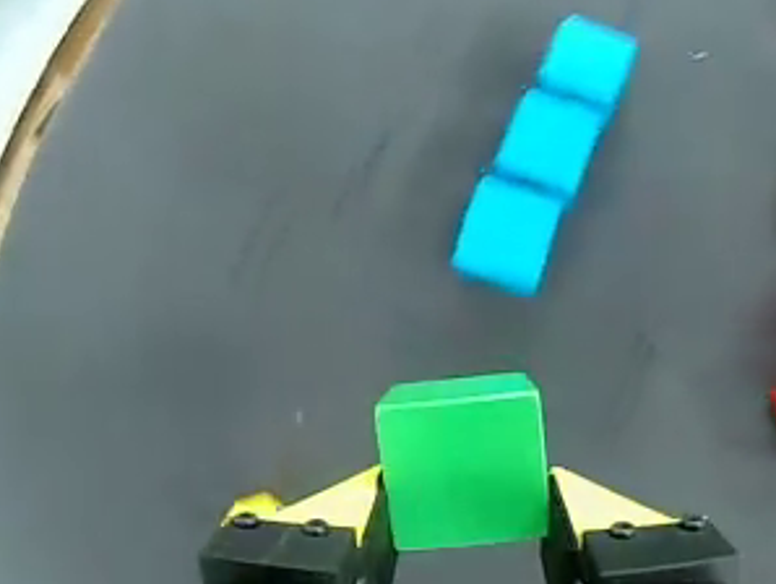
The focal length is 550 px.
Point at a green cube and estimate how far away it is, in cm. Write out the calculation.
Pixel: (462, 439)
Endpoints: (385, 469), (545, 453)
Span in the image = √((545 − 385)² + (469 − 453)²) = 161 px
True span ≈ 3.1 cm
Distance from the camera = focal length × true span ÷ span in the image = 550 × 3.1 ÷ 161 = 10.6 cm
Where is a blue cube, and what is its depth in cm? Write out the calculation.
Pixel: (509, 228)
Endpoints: (491, 283), (523, 187)
Span in the image = √((523 − 491)² + (283 − 187)²) = 101 px
True span ≈ 3.6 cm
Distance from the camera = focal length × true span ÷ span in the image = 550 × 3.6 ÷ 101 = 19.6 cm
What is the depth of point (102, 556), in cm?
20.7
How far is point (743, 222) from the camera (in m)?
0.209
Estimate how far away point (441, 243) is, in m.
0.220
